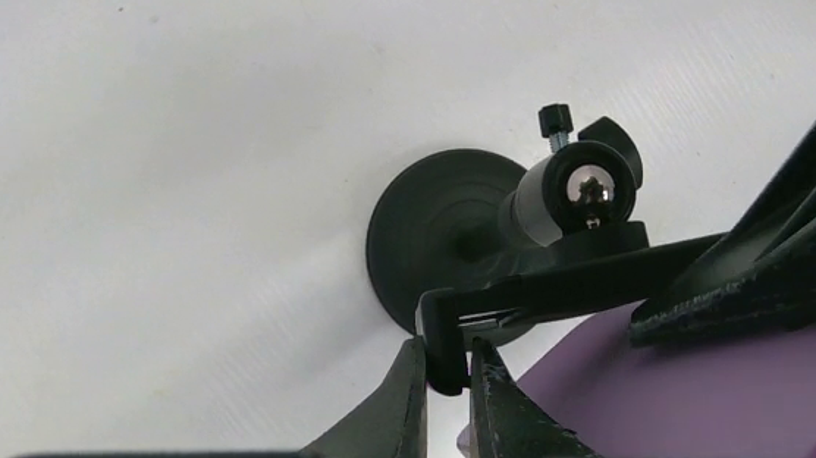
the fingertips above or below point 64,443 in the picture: above
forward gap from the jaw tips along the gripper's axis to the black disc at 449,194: 15.9 centimetres
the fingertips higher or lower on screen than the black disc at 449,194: lower
